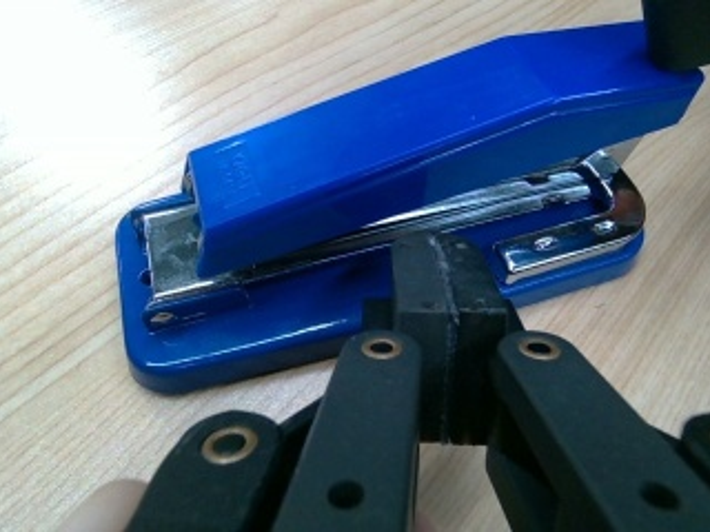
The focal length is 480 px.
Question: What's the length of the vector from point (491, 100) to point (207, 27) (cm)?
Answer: About 14cm, straight-line.

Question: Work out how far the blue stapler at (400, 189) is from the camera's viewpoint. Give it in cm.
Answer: Roughly 9cm from the viewpoint.

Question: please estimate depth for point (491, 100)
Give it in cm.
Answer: Estimated at 9cm.

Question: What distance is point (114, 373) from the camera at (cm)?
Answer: Around 11cm.

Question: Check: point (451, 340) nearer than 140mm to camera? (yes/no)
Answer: yes

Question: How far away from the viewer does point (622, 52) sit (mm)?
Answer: 97mm, roughly.

